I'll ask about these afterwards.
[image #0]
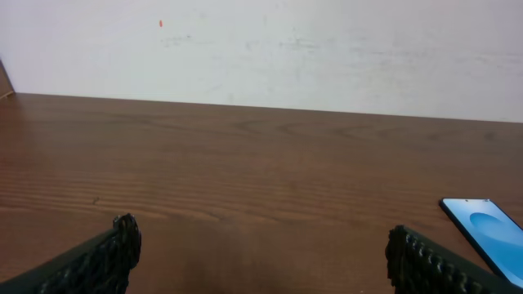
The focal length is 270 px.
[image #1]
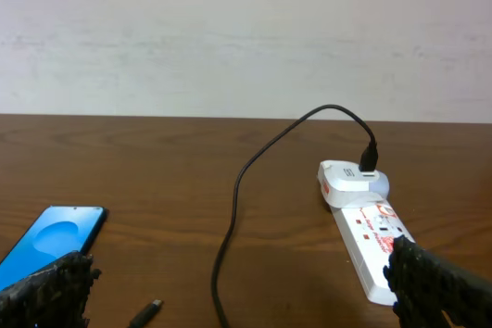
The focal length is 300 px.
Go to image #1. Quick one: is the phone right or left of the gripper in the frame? left
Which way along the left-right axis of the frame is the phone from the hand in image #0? right
